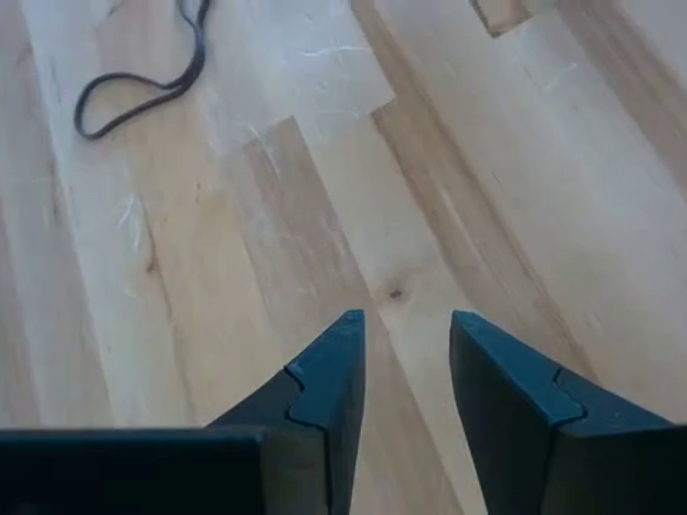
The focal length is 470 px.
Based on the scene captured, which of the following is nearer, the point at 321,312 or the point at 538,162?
the point at 538,162

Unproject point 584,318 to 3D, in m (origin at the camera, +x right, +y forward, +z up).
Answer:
(0.080, 0.151, -0.020)

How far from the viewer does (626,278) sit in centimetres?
14.8

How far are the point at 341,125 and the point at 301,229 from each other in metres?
0.05

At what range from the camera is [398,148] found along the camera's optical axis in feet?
0.61

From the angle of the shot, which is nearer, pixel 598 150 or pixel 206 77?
pixel 598 150

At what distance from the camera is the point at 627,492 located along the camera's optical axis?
0.04 m

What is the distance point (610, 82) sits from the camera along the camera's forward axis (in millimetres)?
161

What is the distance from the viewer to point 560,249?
157 mm

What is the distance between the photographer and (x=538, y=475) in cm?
6.4

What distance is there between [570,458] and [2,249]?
0.30 meters

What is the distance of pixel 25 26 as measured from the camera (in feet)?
0.97

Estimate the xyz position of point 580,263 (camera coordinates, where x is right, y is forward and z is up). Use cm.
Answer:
(8.1, 15.4, -0.2)

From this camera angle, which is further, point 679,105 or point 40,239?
point 40,239

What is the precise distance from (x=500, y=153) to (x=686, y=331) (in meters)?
0.09

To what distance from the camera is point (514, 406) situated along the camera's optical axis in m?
0.07

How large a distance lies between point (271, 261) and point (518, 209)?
102 millimetres
